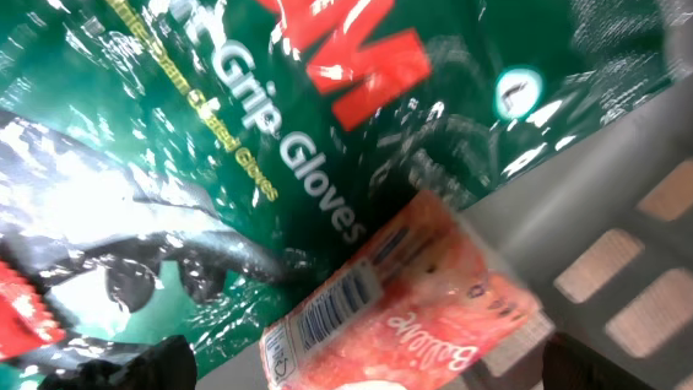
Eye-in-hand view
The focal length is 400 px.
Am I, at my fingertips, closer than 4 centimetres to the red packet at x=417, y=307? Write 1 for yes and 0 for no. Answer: 1
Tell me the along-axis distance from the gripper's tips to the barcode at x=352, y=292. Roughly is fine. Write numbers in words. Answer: Two centimetres.
